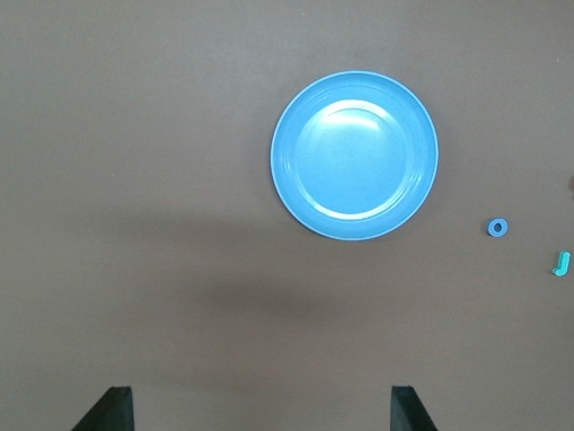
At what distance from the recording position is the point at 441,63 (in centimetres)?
52.2

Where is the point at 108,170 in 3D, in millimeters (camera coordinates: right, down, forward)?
(-215, -53, 531)

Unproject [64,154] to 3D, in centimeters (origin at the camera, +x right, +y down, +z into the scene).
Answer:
(-26.6, -7.3, 52.6)

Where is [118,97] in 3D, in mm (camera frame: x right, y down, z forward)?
(-197, -138, 517)

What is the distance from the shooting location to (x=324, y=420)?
59.6cm

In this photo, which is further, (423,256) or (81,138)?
(423,256)

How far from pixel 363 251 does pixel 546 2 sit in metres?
0.36

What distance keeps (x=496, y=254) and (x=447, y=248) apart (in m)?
0.07

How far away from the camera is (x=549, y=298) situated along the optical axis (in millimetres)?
578

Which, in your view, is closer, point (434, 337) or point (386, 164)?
point (386, 164)

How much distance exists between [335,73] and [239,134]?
5.19 inches

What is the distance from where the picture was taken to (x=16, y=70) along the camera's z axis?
0.51 metres

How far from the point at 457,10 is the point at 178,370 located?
0.57m

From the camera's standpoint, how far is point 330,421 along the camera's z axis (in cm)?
59.6

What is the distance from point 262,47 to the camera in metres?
0.51

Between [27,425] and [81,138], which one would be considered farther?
[27,425]

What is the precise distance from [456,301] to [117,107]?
491 mm

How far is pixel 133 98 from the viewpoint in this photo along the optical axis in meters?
0.52

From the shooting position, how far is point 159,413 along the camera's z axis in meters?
0.59

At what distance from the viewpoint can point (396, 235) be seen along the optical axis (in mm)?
556

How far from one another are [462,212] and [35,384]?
23.88 inches
